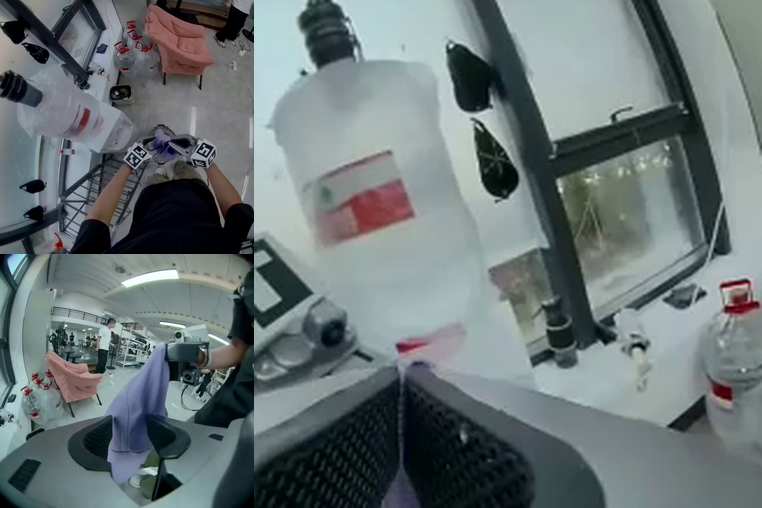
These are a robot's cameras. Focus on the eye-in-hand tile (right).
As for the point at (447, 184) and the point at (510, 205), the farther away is the point at (510, 205).
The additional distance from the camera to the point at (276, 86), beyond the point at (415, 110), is 393 millimeters.
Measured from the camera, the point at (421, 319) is 503 millimeters away.
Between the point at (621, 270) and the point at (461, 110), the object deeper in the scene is the point at (621, 270).
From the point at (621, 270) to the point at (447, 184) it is 1216 millimeters.
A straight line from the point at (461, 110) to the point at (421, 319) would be 880 millimeters long.
